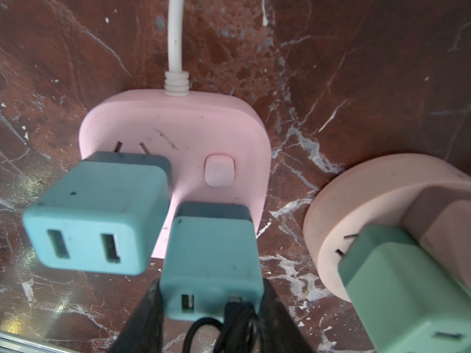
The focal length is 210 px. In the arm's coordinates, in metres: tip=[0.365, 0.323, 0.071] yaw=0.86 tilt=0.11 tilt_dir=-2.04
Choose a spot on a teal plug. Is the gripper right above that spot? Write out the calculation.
Teal plug: pixel (209, 250)
Where the gripper would land: (205, 287)
Error right in the picture ~ 0.001 m
Error up in the picture ~ 0.018 m
Picture right, in the arm's axes = (cos(yaw), sin(yaw)) = (cos(0.86), sin(0.86)) = (0.652, 0.758)
Picture up, in the arm's axes = (-sin(yaw), cos(yaw)) = (-0.758, 0.652)
Move = error right * picture right + error up * picture up = 0.001 * (0.652, 0.758) + 0.018 * (-0.758, 0.652) = (-0.013, 0.012) m
New position = tip + move = (0.365, 0.323) + (-0.013, 0.012) = (0.352, 0.335) m
Distance to move = sqrt((-0.013)**2 + 0.012**2) = 0.018 m
Lined up (within 0.02 m)? 0.018 < 0.02, so yes
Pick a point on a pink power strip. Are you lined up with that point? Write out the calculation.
Pink power strip: pixel (191, 123)
Where the gripper would land: (205, 287)
Error right in the picture ~ -0.010 m
Error up in the picture ~ 0.060 m
Picture right, in the arm's axes = (cos(yaw), sin(yaw)) = (cos(0.86), sin(0.86)) = (0.652, 0.758)
Picture up, in the arm's axes = (-sin(yaw), cos(yaw)) = (-0.758, 0.652)
Move = error right * picture right + error up * picture up = -0.010 * (0.652, 0.758) + 0.060 * (-0.758, 0.652) = (-0.052, 0.032) m
New position = tip + move = (0.365, 0.323) + (-0.052, 0.032) = (0.313, 0.355) m
Distance to move = sqrt((-0.052)**2 + 0.032**2) = 0.061 m
Lined up (within 0.02 m)? 0.061 >= 0.02, so no
